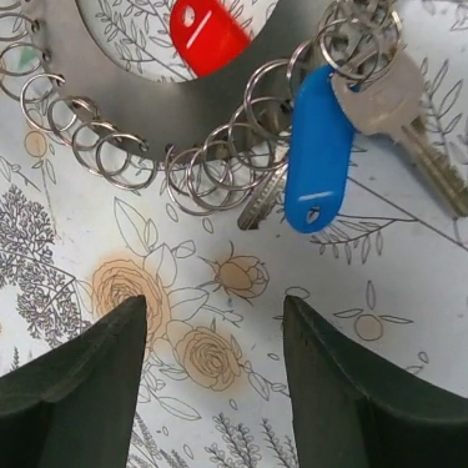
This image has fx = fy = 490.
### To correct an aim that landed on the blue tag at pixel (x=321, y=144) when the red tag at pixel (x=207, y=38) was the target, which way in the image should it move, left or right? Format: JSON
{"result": "left"}

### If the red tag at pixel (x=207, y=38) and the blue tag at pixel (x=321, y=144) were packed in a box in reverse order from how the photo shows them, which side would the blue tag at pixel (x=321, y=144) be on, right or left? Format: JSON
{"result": "left"}

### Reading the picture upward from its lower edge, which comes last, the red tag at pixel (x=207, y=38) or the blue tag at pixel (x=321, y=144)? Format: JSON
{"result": "the red tag"}

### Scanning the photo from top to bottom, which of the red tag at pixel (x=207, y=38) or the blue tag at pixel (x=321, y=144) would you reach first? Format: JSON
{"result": "the red tag"}

